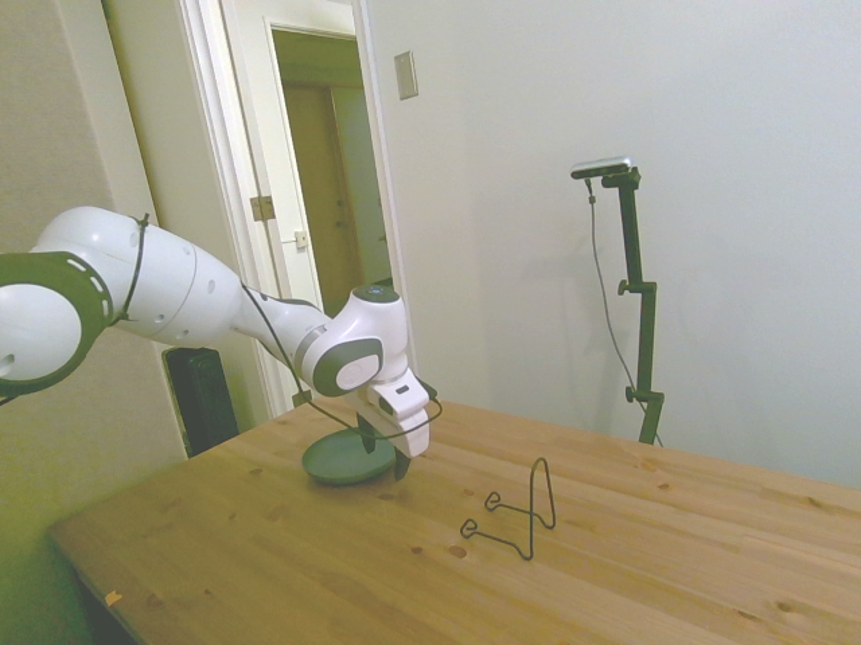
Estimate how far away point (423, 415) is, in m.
0.81
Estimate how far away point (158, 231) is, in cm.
50.7
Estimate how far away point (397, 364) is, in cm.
79.4
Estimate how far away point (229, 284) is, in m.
0.56
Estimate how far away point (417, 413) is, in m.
0.80
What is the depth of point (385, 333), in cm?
75.0
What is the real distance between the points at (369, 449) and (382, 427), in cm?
12.0
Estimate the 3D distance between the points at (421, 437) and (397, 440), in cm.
4.6
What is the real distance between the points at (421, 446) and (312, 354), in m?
0.24
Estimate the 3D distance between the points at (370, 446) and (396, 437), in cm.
14.3
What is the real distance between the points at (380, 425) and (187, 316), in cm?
41.5
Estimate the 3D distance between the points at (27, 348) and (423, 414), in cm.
53.0
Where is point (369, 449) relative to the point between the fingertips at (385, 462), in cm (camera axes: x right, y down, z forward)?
-3.1, -2.0, 1.8
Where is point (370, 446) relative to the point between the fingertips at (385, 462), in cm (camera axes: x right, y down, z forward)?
-2.8, -2.5, 1.7
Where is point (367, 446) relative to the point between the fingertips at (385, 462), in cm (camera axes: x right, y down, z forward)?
-3.3, -2.6, 1.2
